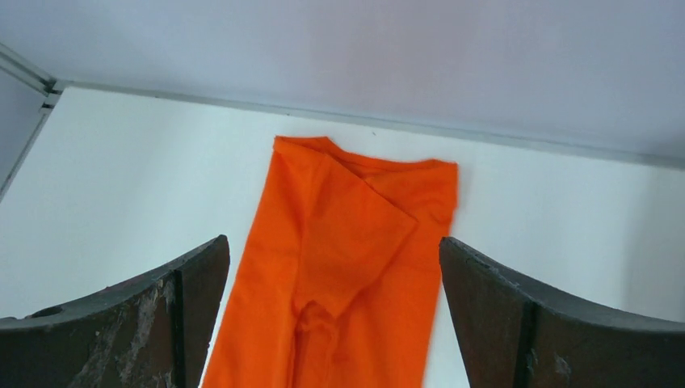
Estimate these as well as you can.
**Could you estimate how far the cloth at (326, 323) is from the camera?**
37.3 centimetres.

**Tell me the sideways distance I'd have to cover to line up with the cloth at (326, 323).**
Left by 1.3 centimetres.

